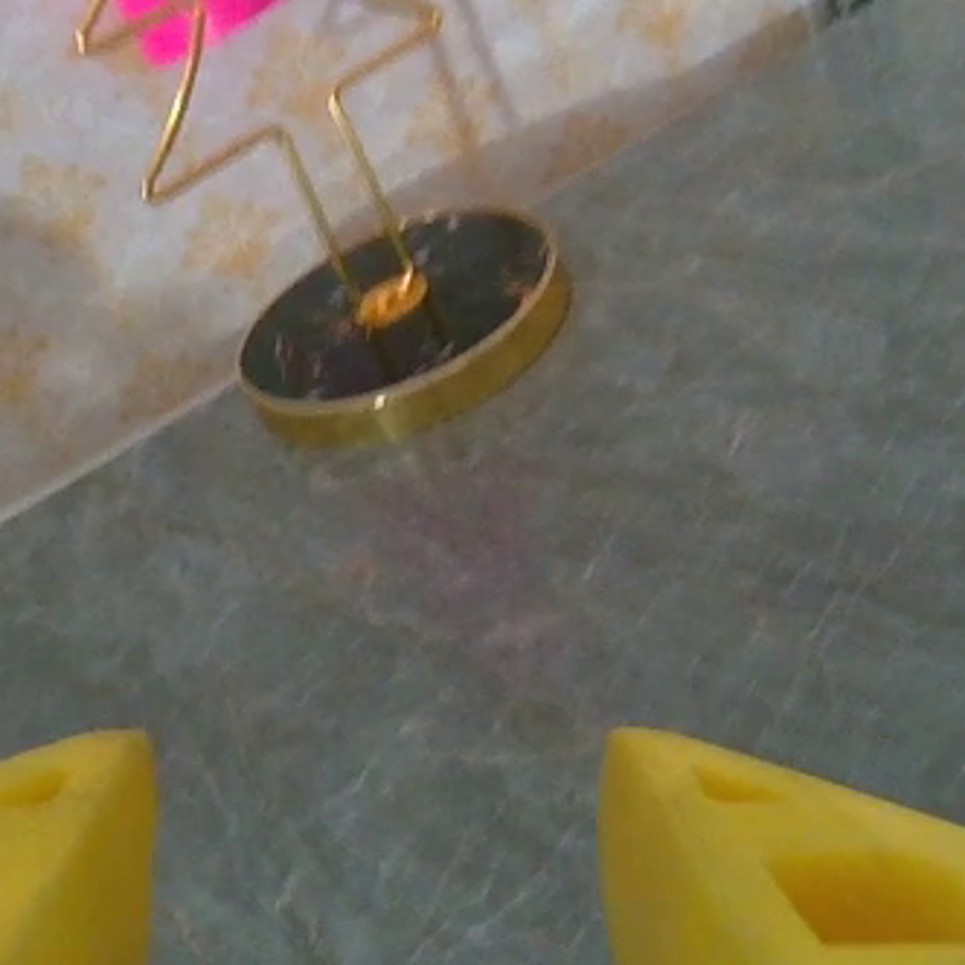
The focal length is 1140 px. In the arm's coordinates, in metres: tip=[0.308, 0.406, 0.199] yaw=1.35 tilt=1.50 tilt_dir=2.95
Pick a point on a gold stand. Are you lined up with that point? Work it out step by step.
Gold stand: pixel (417, 321)
Spot straight below the gripper: below the image
Gap right in the image ≈ -0.041 m
Gap up in the image ≈ 0.369 m
Image right, in the arm's axes = (cos(yaw), sin(yaw)) = (cos(1.35), sin(1.35)) = (0.219, 0.976)
Image up, in the arm's axes = (-sin(yaw), cos(yaw)) = (-0.976, 0.219)
Move = gap right × image right + gap up × image up = -0.041 × (0.219, 0.976) + 0.369 × (-0.976, 0.219) = (-0.369, 0.041) m
New position = tip + move = (0.308, 0.406) + (-0.369, 0.041) = (-0.061, 0.447) m
Length of the move = √((-0.369)² + 0.041²) = 0.371 m
Lined up (within 0.02 m)? 0.371 ≥ 0.02, so no
